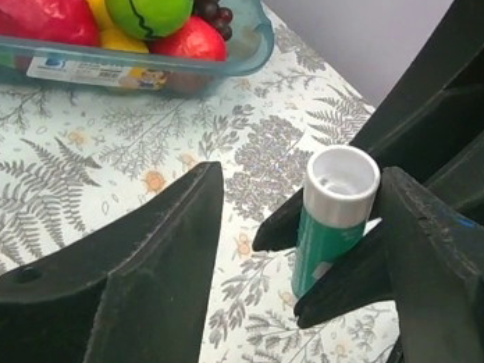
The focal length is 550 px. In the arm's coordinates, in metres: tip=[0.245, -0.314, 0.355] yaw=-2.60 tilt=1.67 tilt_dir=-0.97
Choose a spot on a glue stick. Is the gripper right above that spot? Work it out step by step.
Glue stick: at (333, 223)
Spot straight below the gripper: (299, 176)
Error right in the picture ≈ 0.011 m
Error up in the picture ≈ -0.010 m
Picture right, in the arm's axes = (cos(yaw), sin(yaw)) = (cos(-2.60), sin(-2.60)) = (-0.857, -0.516)
Picture up, in the arm's axes = (-sin(yaw), cos(yaw)) = (0.516, -0.857)
Move = error right * picture right + error up * picture up = 0.011 * (-0.857, -0.516) + (-0.010) * (0.516, -0.857) = (-0.015, 0.003) m
New position = tip + move = (0.245, -0.314) + (-0.015, 0.003) = (0.230, -0.311) m
Length of the move = sqrt((-0.015)^2 + 0.003^2) = 0.015 m
Lined up (within 0.02 m)? 0.015 < 0.02, so yes
